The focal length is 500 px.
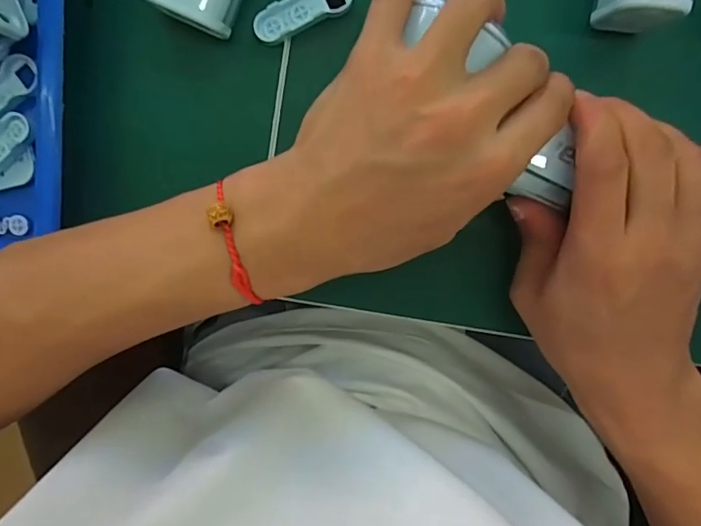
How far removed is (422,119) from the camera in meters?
0.17

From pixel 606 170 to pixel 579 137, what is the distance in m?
0.02

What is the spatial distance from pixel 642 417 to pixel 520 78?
156mm

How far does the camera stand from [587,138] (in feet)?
0.67

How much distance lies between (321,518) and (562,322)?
0.424 feet

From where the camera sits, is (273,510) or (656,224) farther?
(656,224)

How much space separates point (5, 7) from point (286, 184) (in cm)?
15.1

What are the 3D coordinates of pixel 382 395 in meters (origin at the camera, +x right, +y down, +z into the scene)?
(0.017, 0.074, 0.279)

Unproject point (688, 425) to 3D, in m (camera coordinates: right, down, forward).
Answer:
(0.146, 0.070, 0.226)

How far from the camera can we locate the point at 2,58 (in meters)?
0.23

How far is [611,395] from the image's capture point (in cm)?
23.0

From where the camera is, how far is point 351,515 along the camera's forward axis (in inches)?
7.48

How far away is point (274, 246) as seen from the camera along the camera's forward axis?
0.581 ft

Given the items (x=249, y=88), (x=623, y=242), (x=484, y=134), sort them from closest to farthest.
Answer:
(x=484, y=134) < (x=623, y=242) < (x=249, y=88)

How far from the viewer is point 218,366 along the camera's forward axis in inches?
13.21

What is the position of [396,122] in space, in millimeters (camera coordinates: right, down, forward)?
(15, -48, 171)

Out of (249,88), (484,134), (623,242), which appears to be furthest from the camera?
(249,88)

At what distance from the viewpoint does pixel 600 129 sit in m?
0.20

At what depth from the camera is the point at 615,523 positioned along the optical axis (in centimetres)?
33.3

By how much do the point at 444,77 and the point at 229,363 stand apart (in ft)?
0.78

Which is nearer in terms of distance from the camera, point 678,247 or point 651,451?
point 678,247

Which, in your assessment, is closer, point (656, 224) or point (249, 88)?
point (656, 224)

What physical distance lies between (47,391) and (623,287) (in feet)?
0.76
